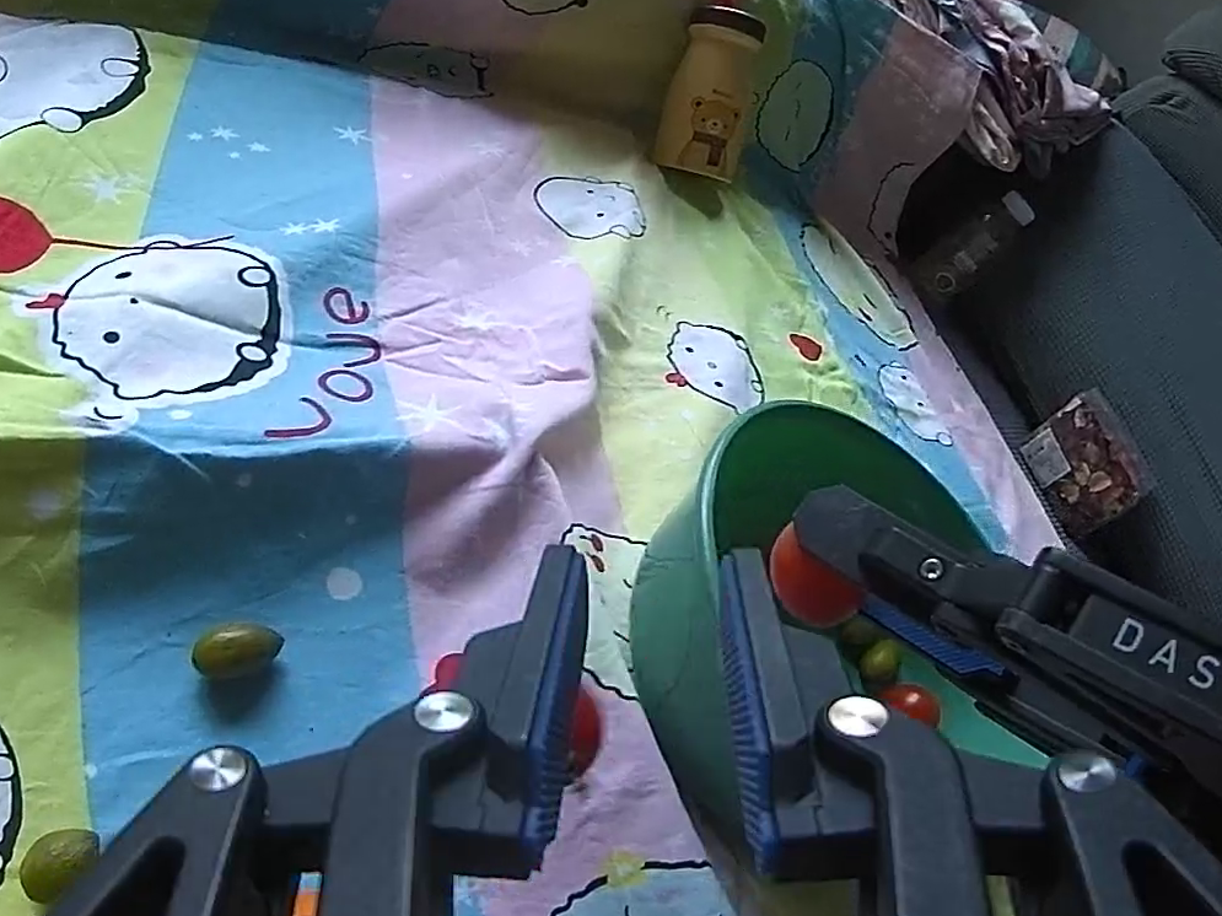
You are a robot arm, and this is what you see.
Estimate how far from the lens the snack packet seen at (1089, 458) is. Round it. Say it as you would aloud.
Sixty-four centimetres
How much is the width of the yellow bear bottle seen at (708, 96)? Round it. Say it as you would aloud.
Seven centimetres
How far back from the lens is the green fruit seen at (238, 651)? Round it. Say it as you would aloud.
Nineteen centimetres
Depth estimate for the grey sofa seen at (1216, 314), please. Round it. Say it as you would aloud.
Sixty-nine centimetres
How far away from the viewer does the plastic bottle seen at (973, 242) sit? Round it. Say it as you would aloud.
Seventy-six centimetres
